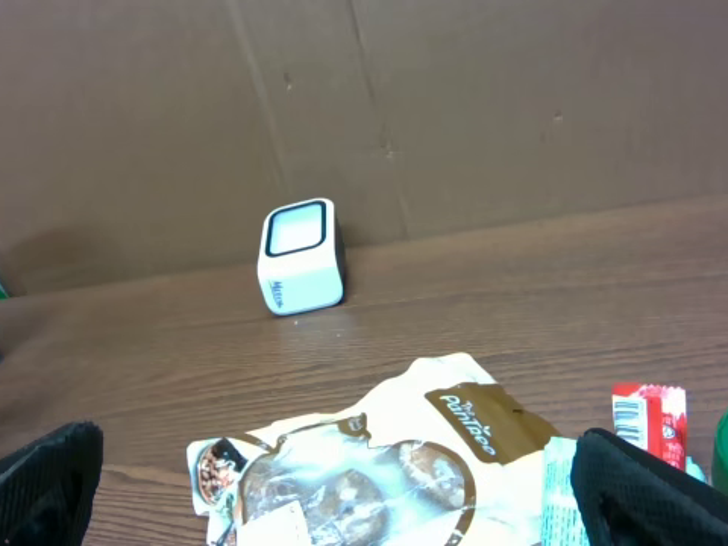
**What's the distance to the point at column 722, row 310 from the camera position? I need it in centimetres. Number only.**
37.6

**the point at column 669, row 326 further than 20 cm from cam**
yes

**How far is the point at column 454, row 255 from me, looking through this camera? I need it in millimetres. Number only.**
573

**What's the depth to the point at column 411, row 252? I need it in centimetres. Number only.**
61.2

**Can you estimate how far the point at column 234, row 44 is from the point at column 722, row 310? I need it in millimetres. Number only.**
562

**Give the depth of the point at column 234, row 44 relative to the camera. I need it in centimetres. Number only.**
58.5

